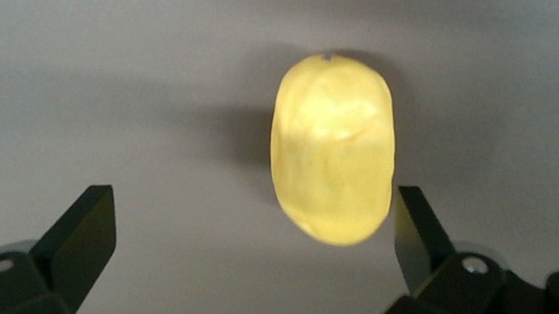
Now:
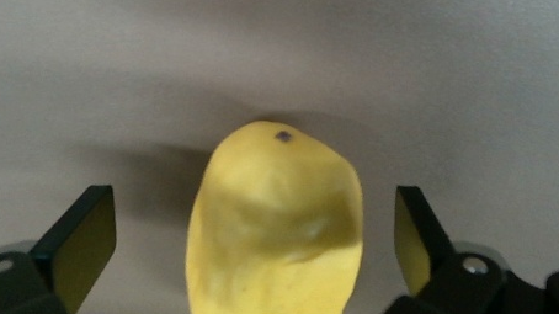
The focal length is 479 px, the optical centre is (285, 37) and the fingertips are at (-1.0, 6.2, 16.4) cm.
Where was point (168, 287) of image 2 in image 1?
[266, 204]
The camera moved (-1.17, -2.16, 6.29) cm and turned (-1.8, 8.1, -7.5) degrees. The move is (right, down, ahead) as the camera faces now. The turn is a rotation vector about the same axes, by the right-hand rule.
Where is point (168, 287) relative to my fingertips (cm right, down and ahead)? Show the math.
Same point in image 1: (266, 204)
Lens distortion: small
Corrected for the turn = (266, 204) rotated by (1.8, -8.1, 7.5) degrees = (177, 182)
Parallax in y = 182 - 287 = -105 px
Pixels from centre = 182 - 37 = 145 px
Depth = (focal length · move down - pixels from centre · move ahead) / parallax = (479 · (-2.16) - 145 · 6.29) / (-105) = (-1034.64 - 912.05) / (-105) = -1946.69 / (-105) = 18.5 cm
Right of the camera ≈ -4.6 cm
Down from the camera ≈ 9.8 cm
From the fingertips = (right, down, depth) - fingertips = (-4.6, 9.8, 18.5) - (-1.0, 6.2, 16.4) = (-3.6, 3.6, 2.1) cm
If I closed now, would that point be between the fingertips? no
